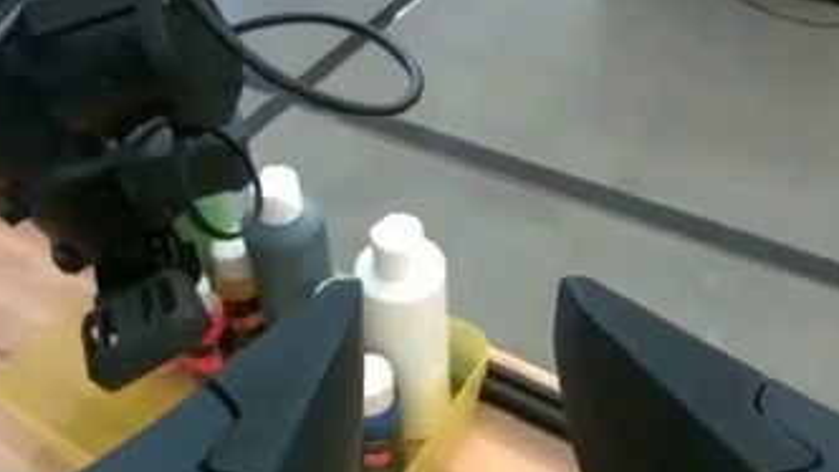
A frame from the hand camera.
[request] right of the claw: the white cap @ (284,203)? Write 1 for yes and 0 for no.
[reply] 0
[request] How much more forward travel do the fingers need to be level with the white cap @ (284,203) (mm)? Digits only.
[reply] 334
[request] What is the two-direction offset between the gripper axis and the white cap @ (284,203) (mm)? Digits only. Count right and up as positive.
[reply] [-77, -121]
